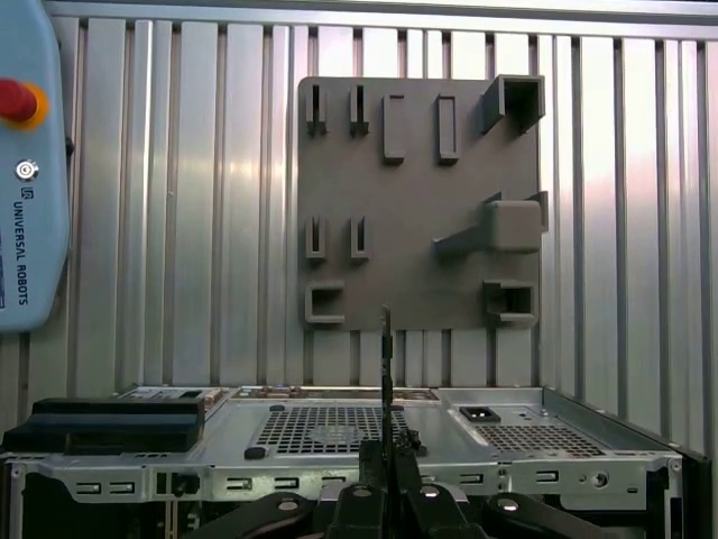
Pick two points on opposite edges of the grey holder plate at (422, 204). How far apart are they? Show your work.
Real size ~ 21.3 cm
Edges: (420, 80), (422, 328)
Size in pixels = sqrt((422 - 420)**2 + (328 - 80)**2) = 248 px
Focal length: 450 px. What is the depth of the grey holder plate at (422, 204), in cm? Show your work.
Distance from the camera = focal length * real size / size in pixels = 450 * 21.3 / 248 = 38.6 cm
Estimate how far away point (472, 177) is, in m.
0.382
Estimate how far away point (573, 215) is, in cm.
39.1
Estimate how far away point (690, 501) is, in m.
0.220
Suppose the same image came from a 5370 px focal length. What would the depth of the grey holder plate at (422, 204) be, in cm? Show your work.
Distance from the camera = focal length * real size / size in pixels = 5370 * 21.3 / 248 = 461.2 cm
